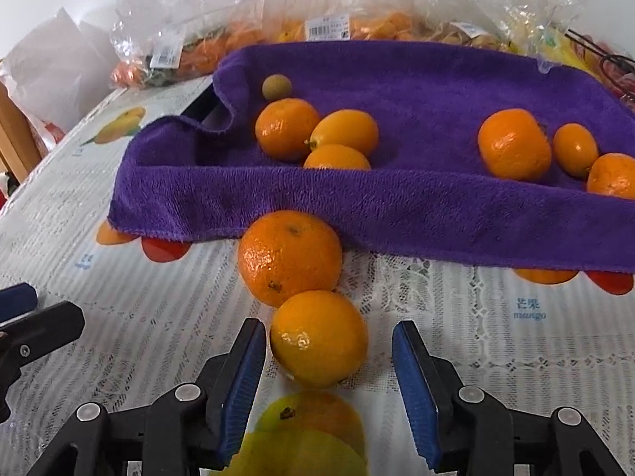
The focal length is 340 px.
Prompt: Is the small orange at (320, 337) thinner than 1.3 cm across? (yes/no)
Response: no

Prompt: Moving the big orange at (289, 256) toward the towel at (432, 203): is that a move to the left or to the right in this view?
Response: right

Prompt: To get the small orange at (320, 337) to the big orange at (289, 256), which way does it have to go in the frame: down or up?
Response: up

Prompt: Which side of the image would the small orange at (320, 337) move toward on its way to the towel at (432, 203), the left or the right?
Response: right

